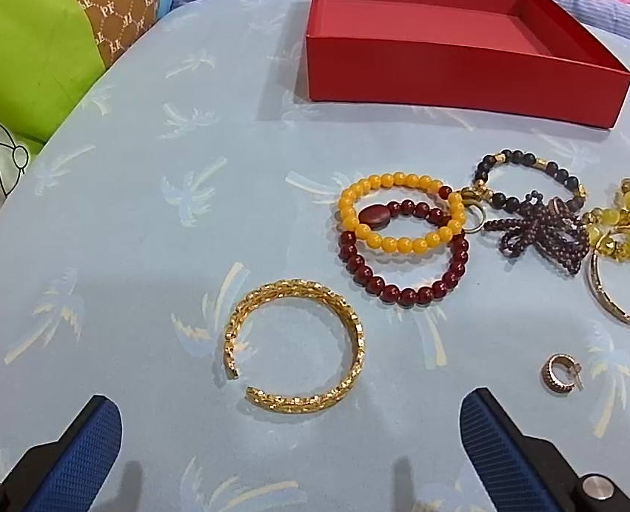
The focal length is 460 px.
i need the depth for the small earring at (557, 373)
(A) 17.2 centimeters (B) 3.6 centimeters (C) 7.9 centimeters
A
Tell me the distance between the camera and the red box at (465, 67).
(A) 58.8 centimeters (B) 27.1 centimeters
B
Give me the range from the camera to the round table at (139, 201).
(A) 11.8 centimeters (B) 5.7 centimeters (C) 2.8 centimeters (D) 24.3 centimeters
D
Which is at less depth: the point at (46, 476) or the gold open cuff at (291, 349)?
(A) the gold open cuff at (291, 349) (B) the point at (46, 476)
B
is the point at (16, 314) nearer to camera compared to the point at (595, 118)
(A) Yes (B) No
A
Pick the farther one: the point at (66, 290) or the point at (78, 393).
(A) the point at (66, 290) (B) the point at (78, 393)
A
what is distance of the point at (195, 74) to the camera
(A) 10.2 centimeters (B) 33.9 centimeters (C) 5.6 centimeters (D) 18.6 centimeters
B
The small earring at (557, 373) and the round table at (139, 201): distance?
(A) 23.1 centimeters (B) 11.8 centimeters
A
